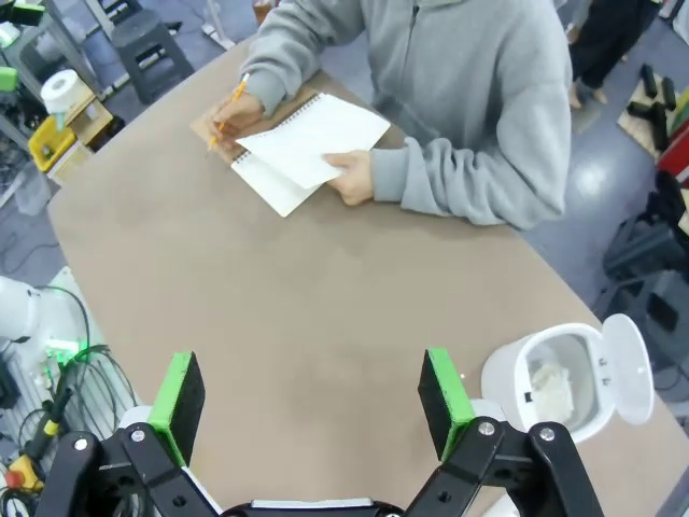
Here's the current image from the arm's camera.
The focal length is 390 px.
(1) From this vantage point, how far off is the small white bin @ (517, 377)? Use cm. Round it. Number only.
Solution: 37
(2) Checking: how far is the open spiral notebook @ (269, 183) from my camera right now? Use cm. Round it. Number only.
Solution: 61
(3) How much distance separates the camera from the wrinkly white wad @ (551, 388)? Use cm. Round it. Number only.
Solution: 41
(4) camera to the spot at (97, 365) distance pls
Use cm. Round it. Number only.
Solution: 67
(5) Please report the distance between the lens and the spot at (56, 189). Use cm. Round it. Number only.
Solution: 166
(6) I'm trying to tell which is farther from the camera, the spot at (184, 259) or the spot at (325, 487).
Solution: spot at (184, 259)
